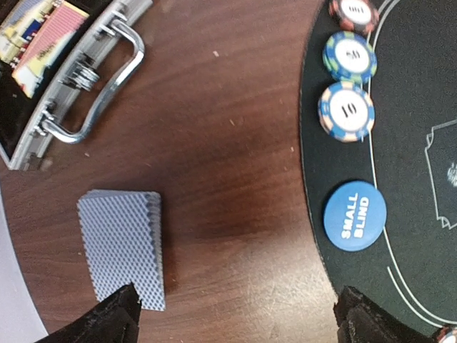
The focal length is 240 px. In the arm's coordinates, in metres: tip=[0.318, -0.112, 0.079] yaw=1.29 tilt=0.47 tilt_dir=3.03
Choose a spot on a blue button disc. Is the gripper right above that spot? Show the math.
Blue button disc: at (355, 211)
Going straight down, the gripper lands at: (245, 257)
Gap right in the image ≈ 0.077 m
Gap up in the image ≈ 0.033 m
Image right, in the arm's axes = (cos(yaw), sin(yaw)) = (cos(1.29), sin(1.29)) = (0.277, 0.961)
Image up, in the arm's axes = (-sin(yaw), cos(yaw)) = (-0.961, 0.277)
Move = gap right * image right + gap up * image up = 0.077 * (0.277, 0.961) + 0.033 * (-0.961, 0.277) = (-0.010, 0.083) m
Goal = tip + move = (0.318, -0.112) + (-0.010, 0.083) = (0.308, -0.029) m
Length of the move = sqrt((-0.010)^2 + 0.083^2) = 0.084 m
Lined up (within 0.02 m)? 0.084 >= 0.02, so no
